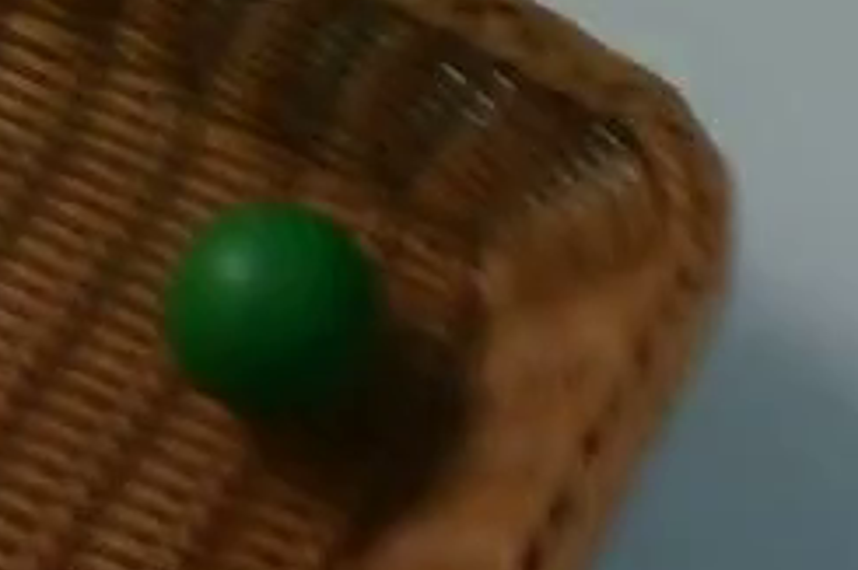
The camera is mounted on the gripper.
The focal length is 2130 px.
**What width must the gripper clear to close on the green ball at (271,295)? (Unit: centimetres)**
4.2 cm

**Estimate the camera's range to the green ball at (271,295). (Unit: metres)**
0.417 m

